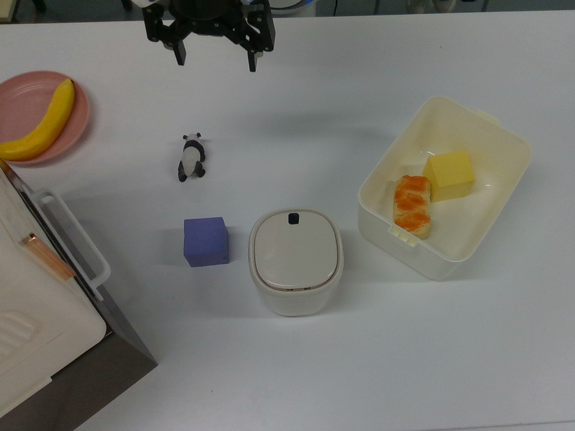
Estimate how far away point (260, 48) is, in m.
0.651
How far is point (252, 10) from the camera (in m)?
0.600
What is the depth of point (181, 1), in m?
0.552
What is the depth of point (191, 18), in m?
0.571
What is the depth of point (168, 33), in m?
0.646
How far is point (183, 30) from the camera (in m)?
0.618
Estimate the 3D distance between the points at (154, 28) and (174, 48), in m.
0.039
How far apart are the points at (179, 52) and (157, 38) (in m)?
0.036
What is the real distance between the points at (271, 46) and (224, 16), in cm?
6.7
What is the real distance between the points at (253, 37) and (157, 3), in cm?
11.5
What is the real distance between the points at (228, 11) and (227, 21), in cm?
1.5
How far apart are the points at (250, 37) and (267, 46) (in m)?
0.030
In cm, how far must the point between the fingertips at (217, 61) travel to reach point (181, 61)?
4.5
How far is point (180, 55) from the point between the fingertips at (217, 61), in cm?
4.7
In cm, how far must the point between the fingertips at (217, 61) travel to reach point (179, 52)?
4.9
